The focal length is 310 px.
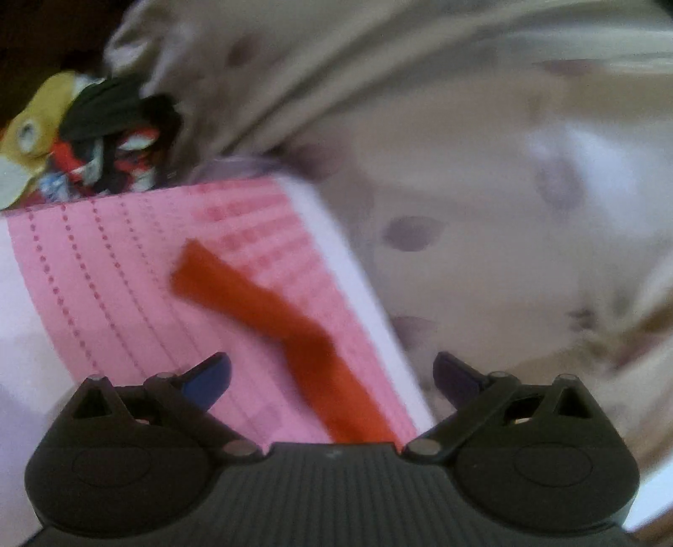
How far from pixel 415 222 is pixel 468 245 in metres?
0.081

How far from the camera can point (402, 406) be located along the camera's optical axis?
382mm

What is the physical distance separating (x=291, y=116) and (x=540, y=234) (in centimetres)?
36.7

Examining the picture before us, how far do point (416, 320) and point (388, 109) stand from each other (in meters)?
0.301

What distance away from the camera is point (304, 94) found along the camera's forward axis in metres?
0.337

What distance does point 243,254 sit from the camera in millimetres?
237

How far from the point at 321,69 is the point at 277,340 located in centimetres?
31.2

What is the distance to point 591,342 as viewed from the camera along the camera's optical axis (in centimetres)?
36.5

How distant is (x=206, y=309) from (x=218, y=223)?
0.250 feet

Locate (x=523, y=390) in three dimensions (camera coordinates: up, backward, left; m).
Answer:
(-0.035, -0.081, -0.060)

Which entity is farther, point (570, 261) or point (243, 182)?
point (570, 261)

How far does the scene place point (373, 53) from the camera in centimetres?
29.7

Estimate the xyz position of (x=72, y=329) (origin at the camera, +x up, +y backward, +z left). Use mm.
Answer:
(-23, -102, 115)

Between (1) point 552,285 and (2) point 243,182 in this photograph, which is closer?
(2) point 243,182

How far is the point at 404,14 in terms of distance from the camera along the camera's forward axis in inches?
10.60

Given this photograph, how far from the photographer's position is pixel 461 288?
0.424 meters

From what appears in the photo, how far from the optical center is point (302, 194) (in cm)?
38.9

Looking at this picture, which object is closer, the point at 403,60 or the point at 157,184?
the point at 403,60

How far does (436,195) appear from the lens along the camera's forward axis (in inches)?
15.41

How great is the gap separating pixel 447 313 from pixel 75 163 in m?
0.595

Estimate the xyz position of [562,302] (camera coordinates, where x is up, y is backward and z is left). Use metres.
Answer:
(-0.037, -0.373, -0.341)

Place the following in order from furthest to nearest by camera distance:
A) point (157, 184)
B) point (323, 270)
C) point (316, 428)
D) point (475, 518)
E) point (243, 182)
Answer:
point (157, 184)
point (323, 270)
point (243, 182)
point (316, 428)
point (475, 518)

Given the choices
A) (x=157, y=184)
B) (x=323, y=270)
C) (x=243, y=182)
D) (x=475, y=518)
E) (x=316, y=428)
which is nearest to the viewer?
(x=475, y=518)
